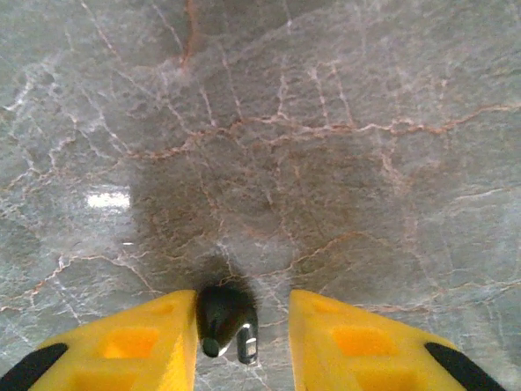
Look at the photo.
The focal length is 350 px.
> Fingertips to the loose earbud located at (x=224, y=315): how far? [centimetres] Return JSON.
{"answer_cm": 0.9}
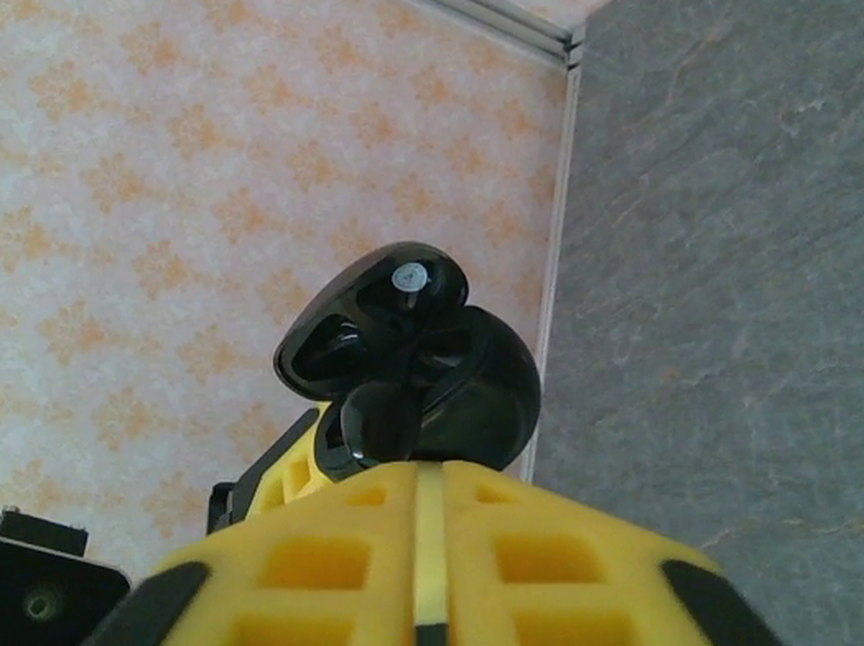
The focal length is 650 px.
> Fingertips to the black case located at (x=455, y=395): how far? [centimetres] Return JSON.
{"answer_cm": 2.4}
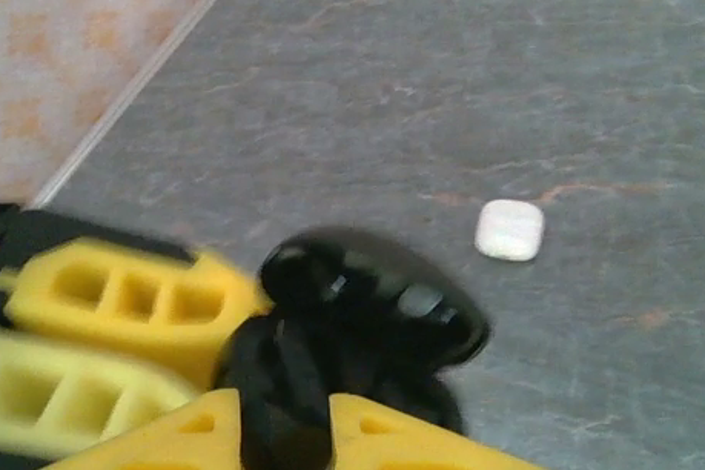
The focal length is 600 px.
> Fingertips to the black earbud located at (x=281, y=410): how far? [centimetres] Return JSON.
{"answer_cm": 0.3}
